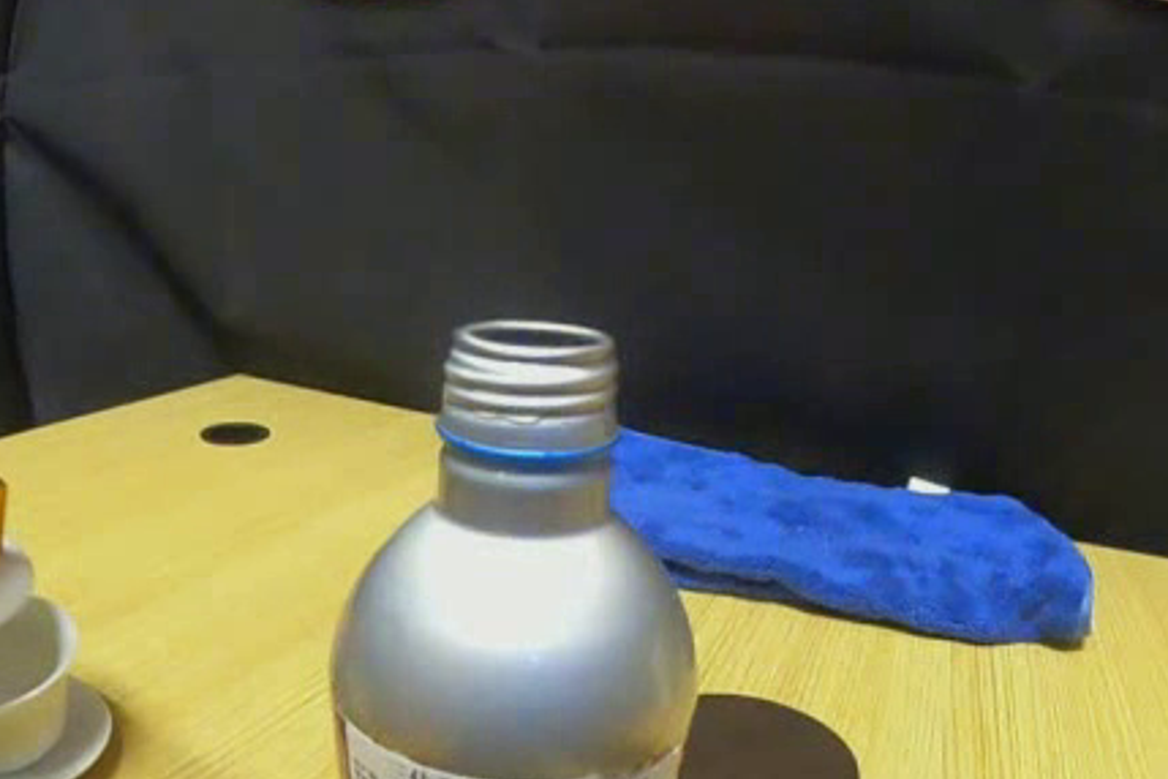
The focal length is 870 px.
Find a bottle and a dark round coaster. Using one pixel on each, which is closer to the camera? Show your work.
Bottle: at (518, 633), depth ~ 12.0 cm
Dark round coaster: at (771, 761), depth ~ 31.3 cm
Comparison: 12.0 < 31.3
Closer: bottle
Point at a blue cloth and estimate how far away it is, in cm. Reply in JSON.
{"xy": [943, 565], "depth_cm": 42.5}
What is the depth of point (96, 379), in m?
0.788
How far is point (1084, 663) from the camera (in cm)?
37.7
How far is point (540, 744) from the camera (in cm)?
11.9
